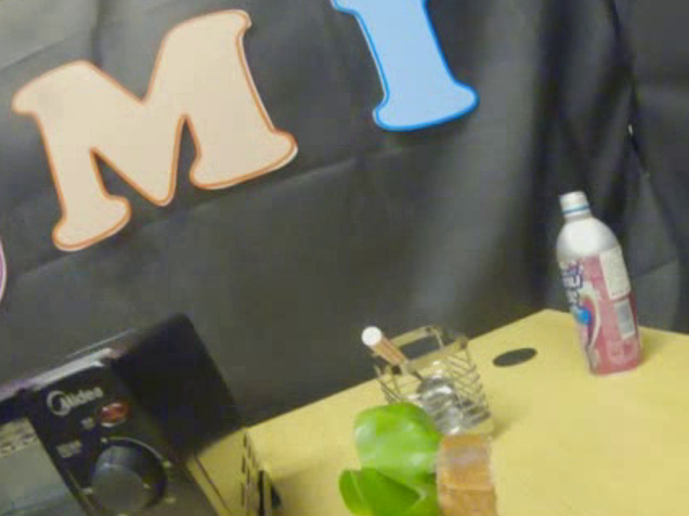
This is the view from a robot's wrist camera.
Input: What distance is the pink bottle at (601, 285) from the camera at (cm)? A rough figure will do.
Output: 46
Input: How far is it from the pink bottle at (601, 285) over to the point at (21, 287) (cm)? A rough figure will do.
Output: 77
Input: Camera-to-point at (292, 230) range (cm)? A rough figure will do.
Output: 76
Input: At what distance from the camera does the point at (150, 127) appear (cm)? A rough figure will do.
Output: 73
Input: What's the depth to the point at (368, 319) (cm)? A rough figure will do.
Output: 77
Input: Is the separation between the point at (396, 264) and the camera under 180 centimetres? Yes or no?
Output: yes
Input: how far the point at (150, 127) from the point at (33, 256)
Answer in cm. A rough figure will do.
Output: 27
